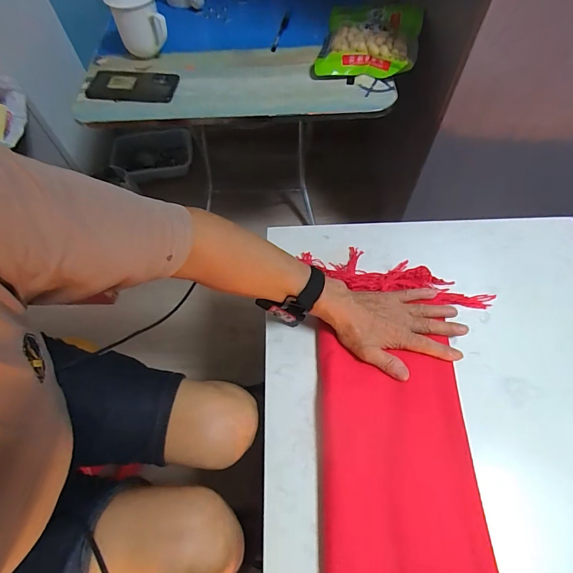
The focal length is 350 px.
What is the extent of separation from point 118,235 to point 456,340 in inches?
17.09

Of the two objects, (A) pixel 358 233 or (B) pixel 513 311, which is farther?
(A) pixel 358 233

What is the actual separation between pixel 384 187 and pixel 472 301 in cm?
71.6

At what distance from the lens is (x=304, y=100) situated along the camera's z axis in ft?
2.073

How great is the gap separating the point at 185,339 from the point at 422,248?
0.658 meters

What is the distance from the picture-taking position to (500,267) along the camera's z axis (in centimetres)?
53.8

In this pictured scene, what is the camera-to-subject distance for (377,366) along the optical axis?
0.457 meters

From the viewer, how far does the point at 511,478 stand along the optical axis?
41.1 cm

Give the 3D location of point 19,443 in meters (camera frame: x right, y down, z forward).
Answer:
(-0.207, 0.121, 0.261)

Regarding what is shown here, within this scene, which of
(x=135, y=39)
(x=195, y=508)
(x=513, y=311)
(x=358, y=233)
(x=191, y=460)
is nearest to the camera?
(x=195, y=508)

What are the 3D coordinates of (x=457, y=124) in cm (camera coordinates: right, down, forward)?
(32.2, -30.6, 68.9)

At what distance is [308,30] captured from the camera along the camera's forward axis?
72.9cm

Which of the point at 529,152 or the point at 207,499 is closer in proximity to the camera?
the point at 207,499

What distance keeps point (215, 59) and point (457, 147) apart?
510 millimetres

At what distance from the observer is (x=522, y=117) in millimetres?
646

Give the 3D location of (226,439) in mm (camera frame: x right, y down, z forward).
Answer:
(-73, 185, 416)

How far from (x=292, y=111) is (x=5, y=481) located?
61.9cm

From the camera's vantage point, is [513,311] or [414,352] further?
[513,311]

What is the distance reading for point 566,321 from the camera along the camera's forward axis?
0.494 metres

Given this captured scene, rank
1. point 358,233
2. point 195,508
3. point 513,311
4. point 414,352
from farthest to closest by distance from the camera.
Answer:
point 358,233, point 513,311, point 414,352, point 195,508

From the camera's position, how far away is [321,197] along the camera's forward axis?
1235 mm

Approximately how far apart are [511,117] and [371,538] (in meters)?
0.710

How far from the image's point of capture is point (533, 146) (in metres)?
0.675
